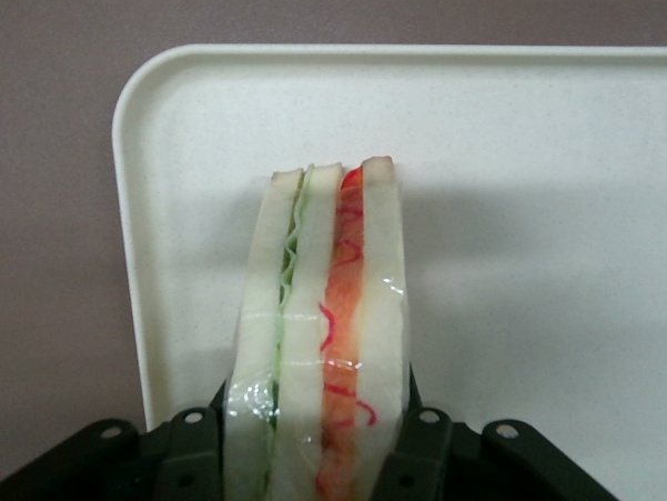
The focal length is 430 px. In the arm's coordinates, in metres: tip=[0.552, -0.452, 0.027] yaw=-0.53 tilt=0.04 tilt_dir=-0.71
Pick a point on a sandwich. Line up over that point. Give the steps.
Sandwich: pixel (323, 336)
Going straight down, the gripper lands at: (326, 378)
Offset right in the image ≈ 0.001 m
Offset up in the image ≈ 0.032 m
Image right, in the arm's axes = (cos(yaw), sin(yaw)) = (cos(-0.53), sin(-0.53)) = (0.863, -0.506)
Image up, in the arm's axes = (-sin(yaw), cos(yaw)) = (0.506, 0.863)
Move = offset right * image right + offset up * image up = 0.001 * (0.863, -0.506) + 0.032 * (0.506, 0.863) = (0.017, 0.027) m
New position = tip + move = (0.552, -0.452) + (0.017, 0.027) = (0.569, -0.425) m
Distance to move = sqrt(0.017^2 + 0.027^2) = 0.032 m
Lined up before the move (within 0.02 m)? 0.032 >= 0.02, so no
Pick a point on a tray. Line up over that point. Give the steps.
Tray: pixel (533, 168)
Going straight down, the gripper lands at: (326, 378)
Offset right in the image ≈ 0.085 m
Offset up in the image ≈ 0.078 m
Image right, in the arm's axes = (cos(yaw), sin(yaw)) = (cos(-0.53), sin(-0.53)) = (0.863, -0.506)
Image up, in the arm's axes = (-sin(yaw), cos(yaw)) = (0.506, 0.863)
Move = offset right * image right + offset up * image up = 0.085 * (0.863, -0.506) + 0.078 * (0.506, 0.863) = (0.113, 0.024) m
New position = tip + move = (0.552, -0.452) + (0.113, 0.024) = (0.665, -0.428) m
Distance to move = sqrt(0.113^2 + 0.024^2) = 0.116 m
Lined up before the move (within 0.02 m)? 0.116 >= 0.02, so no
